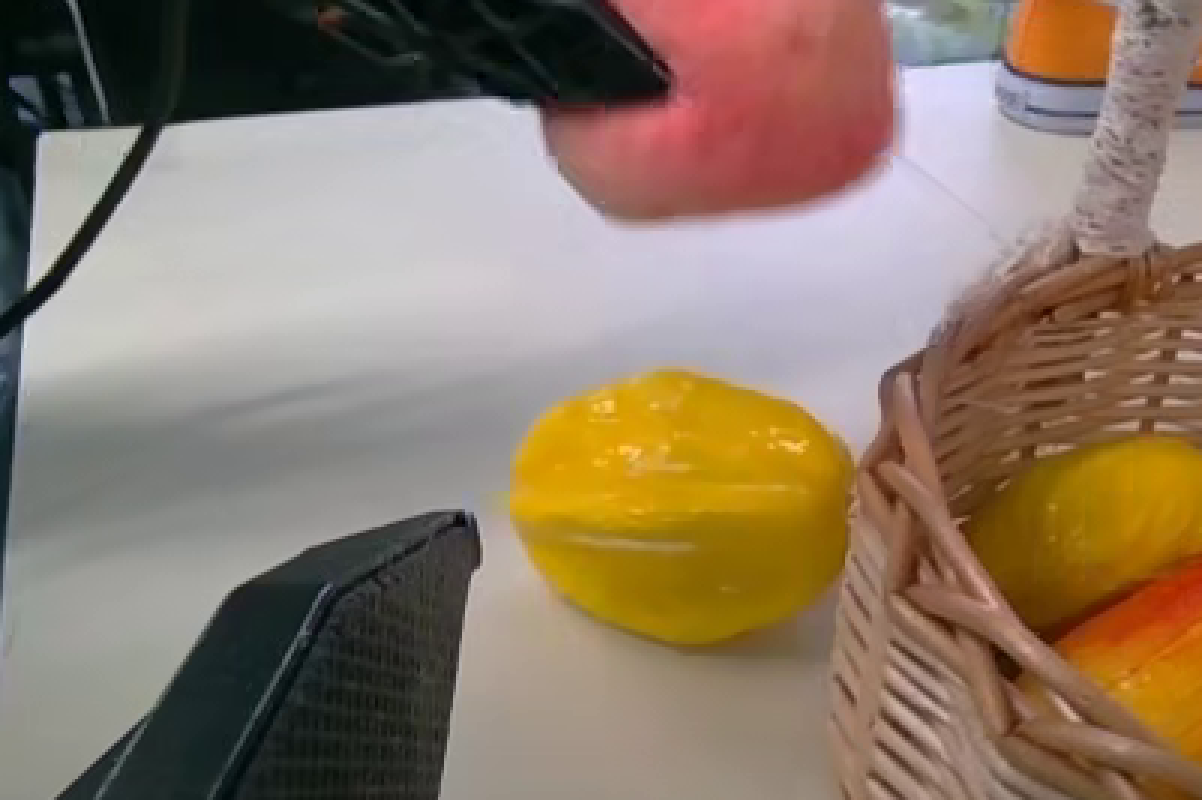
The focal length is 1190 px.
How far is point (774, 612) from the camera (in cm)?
29.1
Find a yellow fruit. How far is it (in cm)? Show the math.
Pixel: (681, 498)
Opposite edges: (640, 634), (718, 382)
Span in pixels = sqrt((718 - 640)^2 + (634 - 382)^2) = 264 px
True span: about 6.6 cm
Distance from the camera = focal length * true span / span in pixels = 1190 * 6.6 / 264 = 29.8 cm
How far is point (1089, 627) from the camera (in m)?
0.254
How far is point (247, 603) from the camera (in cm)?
7.3
